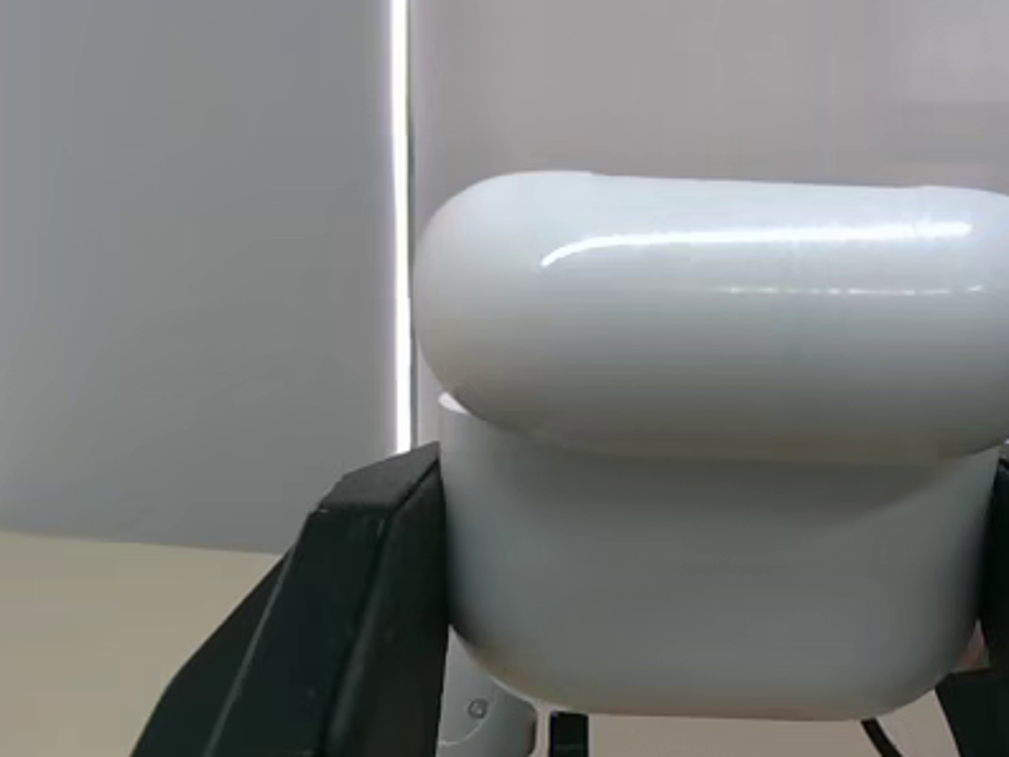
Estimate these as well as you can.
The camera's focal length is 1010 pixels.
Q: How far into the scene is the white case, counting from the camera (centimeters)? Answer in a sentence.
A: As far as I can tell, the white case is 8.5 centimeters from the camera.
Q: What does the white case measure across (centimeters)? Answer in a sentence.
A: A gripper closing on the white case needs an opening of about 4.8 centimeters.
